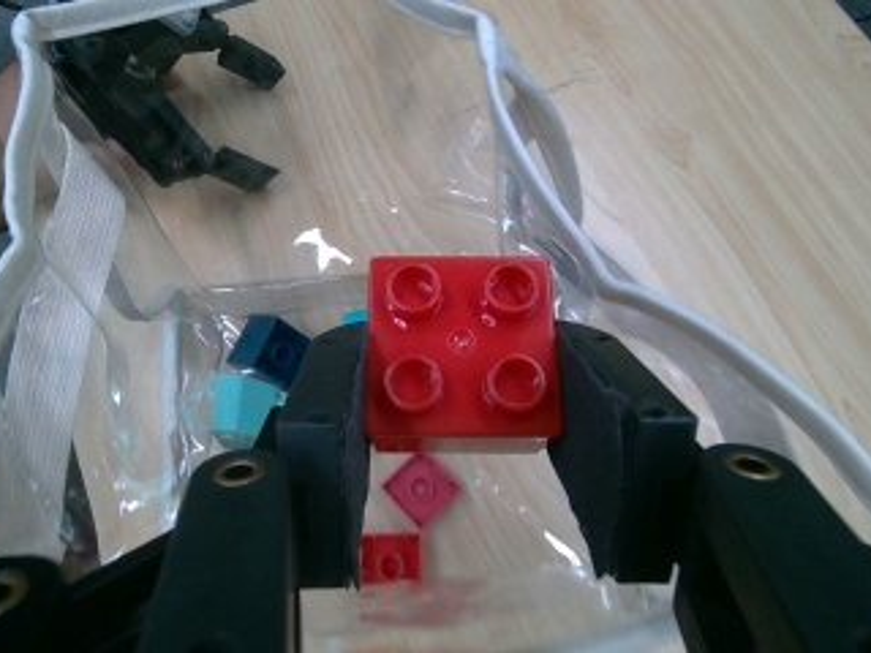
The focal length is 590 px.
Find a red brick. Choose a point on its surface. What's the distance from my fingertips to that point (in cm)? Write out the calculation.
Where the fingertips would meet: at (456, 361), depth ≈ 11.2 cm
Red brick: at (461, 352), depth ≈ 9.5 cm
Ahead = object depth - fingertip depth = 9.5 - 11.2 = -1.7 cm
Right of the fingertips ≈ -0.1 cm
Down from the fingertips ≈ -0.2 cm
Straight-line distance = √(ahead² + right² + down²) = √((-1.7)² + (-0.1)² + (-0.2)²) = 1.7 cm
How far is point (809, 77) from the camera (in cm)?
41.8
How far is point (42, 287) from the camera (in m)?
0.214
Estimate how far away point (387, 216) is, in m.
0.380
